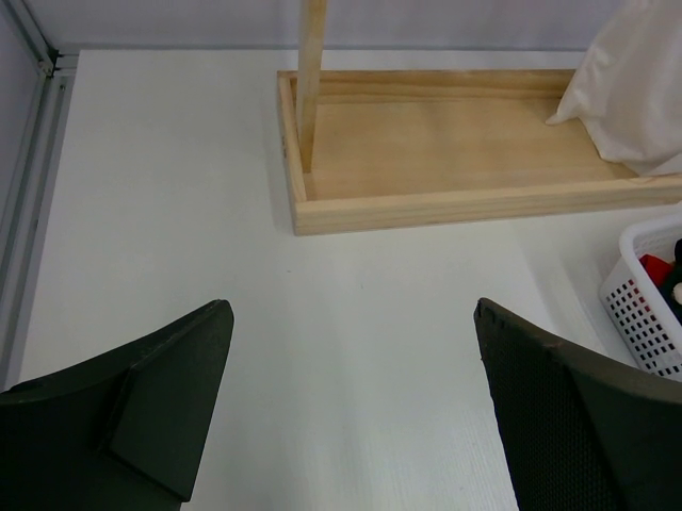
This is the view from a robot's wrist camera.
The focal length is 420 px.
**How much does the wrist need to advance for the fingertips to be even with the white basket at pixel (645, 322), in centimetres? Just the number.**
15.6

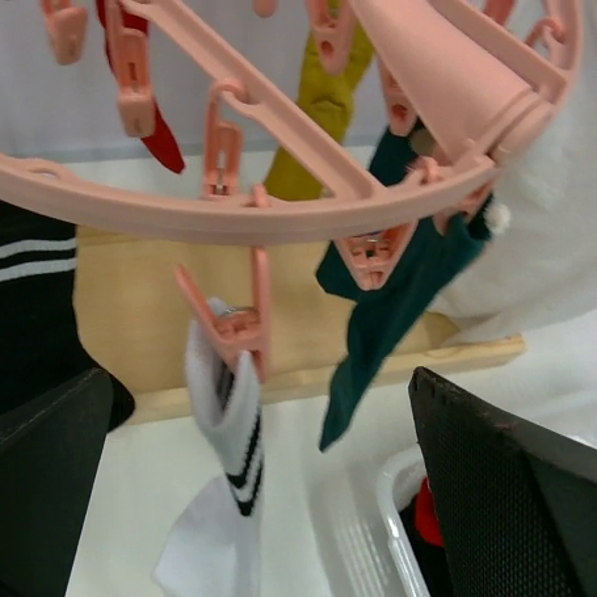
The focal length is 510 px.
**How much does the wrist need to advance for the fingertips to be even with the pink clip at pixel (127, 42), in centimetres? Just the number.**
15.7

